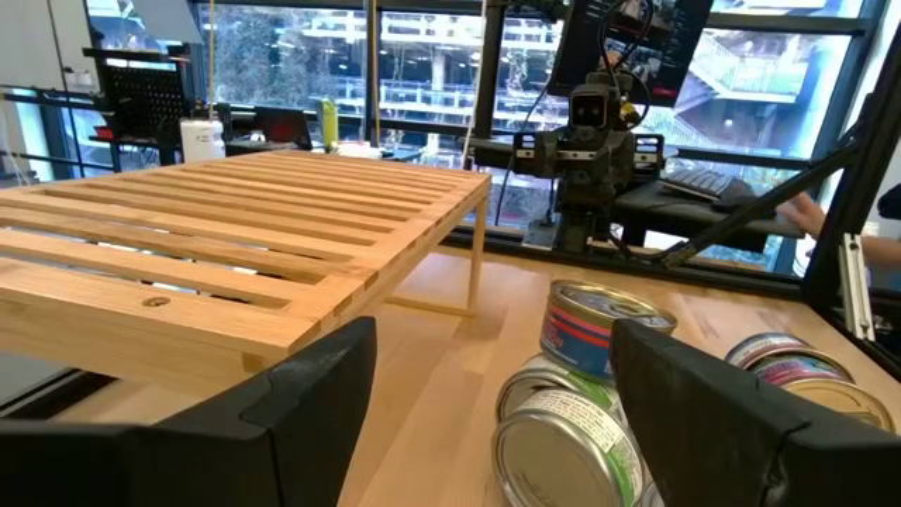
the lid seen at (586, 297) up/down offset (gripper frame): Down by 0.074 m.
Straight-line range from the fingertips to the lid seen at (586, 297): 0.210 m.
